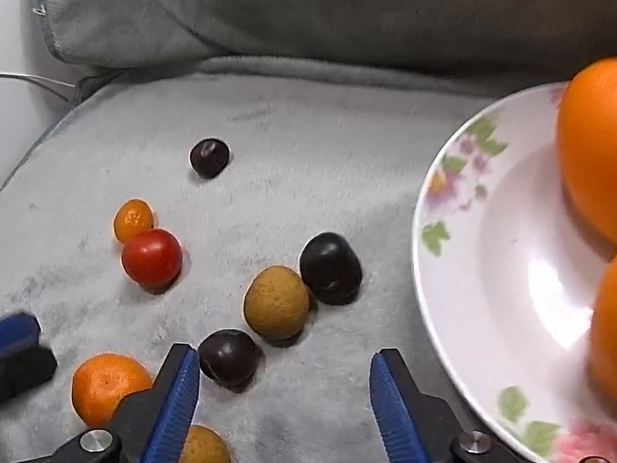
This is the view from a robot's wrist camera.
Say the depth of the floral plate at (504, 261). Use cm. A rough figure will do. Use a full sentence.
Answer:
Seen from the camera, the floral plate at (504, 261) lies at a depth of 16 centimeters.
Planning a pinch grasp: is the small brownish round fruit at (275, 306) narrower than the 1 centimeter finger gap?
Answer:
nope
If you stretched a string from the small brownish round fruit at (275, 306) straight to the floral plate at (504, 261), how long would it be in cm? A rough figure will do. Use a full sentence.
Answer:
Between the small brownish round fruit at (275, 306) and the floral plate at (504, 261), the distance is 9 centimeters.
